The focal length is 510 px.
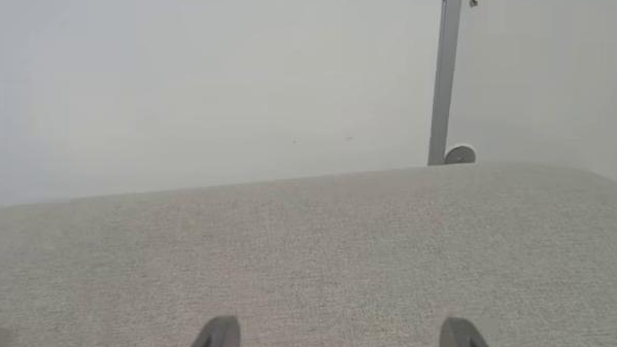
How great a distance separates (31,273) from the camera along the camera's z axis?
344 mm

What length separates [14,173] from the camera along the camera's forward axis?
603 millimetres

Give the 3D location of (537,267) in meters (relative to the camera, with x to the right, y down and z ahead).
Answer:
(0.152, 0.062, 0.326)

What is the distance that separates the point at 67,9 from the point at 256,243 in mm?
324

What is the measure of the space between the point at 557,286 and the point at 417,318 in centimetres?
9.7

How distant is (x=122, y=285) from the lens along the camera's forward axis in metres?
0.326

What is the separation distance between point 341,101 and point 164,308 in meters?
0.355

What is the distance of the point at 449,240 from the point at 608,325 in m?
0.113

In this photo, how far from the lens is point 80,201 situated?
0.430 m

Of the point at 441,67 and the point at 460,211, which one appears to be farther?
the point at 441,67

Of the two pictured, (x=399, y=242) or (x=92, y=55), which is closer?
(x=399, y=242)

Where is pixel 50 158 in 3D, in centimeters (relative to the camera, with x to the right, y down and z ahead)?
(-29.3, -1.6, 59.8)

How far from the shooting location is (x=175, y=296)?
1.031 ft

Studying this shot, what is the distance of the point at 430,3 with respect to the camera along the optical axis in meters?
0.542

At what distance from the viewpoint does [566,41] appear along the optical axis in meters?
0.579

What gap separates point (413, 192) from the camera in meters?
0.411

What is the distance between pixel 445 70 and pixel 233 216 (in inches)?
12.70

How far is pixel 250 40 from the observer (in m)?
0.550

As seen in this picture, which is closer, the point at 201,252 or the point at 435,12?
the point at 201,252

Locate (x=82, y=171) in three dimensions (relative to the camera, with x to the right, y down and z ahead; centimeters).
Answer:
(-26.2, -0.1, 61.0)

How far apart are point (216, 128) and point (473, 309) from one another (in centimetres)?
38.9
